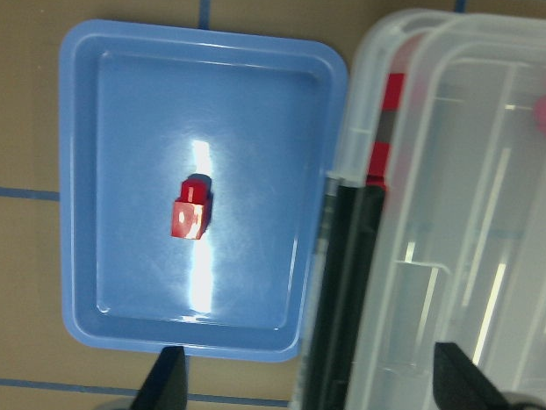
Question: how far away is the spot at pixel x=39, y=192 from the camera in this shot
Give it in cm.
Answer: Close to 42.6 centimeters.

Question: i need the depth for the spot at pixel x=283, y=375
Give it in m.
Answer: Its depth is about 0.479 meters.

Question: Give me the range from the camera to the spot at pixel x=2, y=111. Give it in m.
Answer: Somewhere near 0.405 meters.

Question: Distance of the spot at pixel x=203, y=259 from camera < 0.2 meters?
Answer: no

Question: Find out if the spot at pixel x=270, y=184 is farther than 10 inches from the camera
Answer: yes

